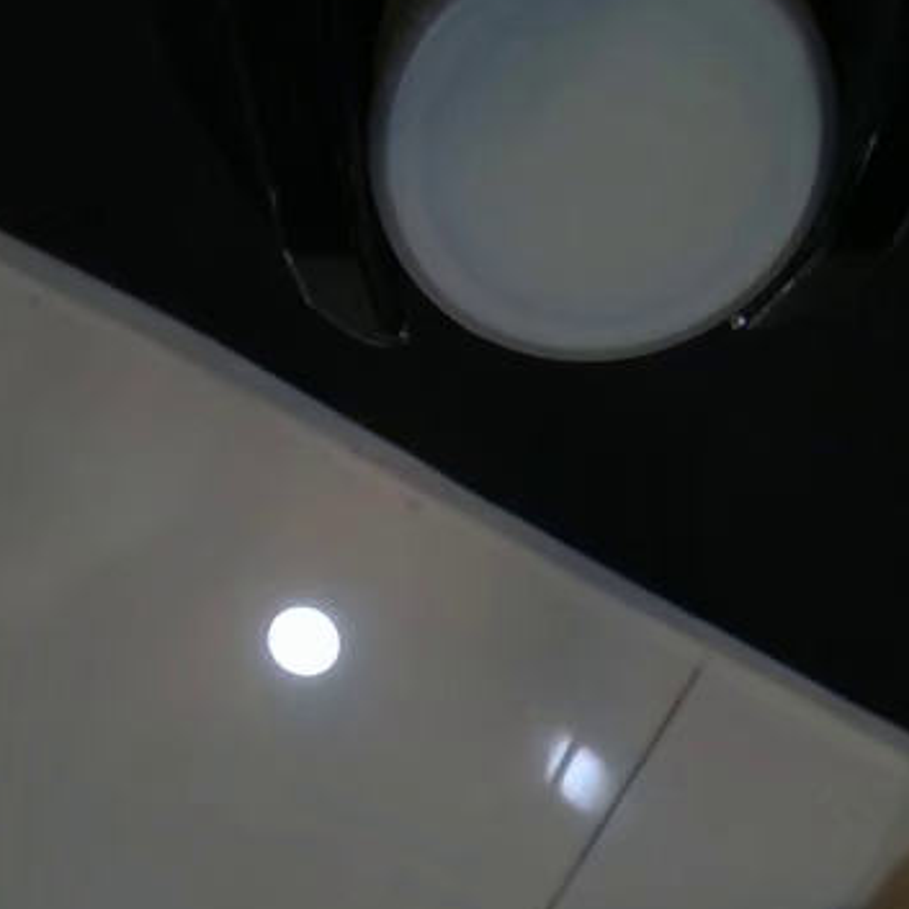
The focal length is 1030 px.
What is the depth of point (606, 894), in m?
0.789
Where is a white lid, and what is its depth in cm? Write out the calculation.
Location: (603, 122)
Edges: (382, 144), (822, 144)
Size in the image = 822 - 382 = 440 px
Physical size ≈ 3.3 cm
Distance = focal length × physical size / size in the image = 1030 × 3.3 / 440 = 7.7 cm
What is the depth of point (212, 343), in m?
0.720
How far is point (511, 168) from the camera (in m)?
0.078
